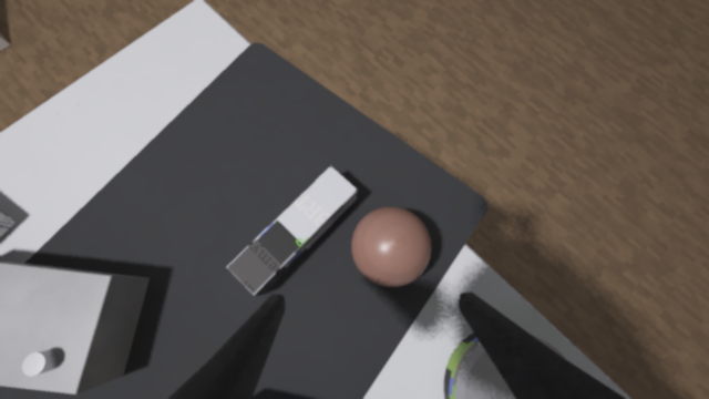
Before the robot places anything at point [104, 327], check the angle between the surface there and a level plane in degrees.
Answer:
90
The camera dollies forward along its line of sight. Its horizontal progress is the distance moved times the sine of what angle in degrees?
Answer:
15
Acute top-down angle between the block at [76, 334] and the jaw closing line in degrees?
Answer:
7
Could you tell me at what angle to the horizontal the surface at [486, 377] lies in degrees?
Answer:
0
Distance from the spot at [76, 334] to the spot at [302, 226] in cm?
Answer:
15
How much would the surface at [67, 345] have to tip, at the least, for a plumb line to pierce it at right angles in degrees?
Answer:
0
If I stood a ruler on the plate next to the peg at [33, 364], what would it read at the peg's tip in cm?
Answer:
1
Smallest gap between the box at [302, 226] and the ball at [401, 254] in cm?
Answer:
2
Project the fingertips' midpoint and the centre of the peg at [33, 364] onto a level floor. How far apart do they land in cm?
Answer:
19
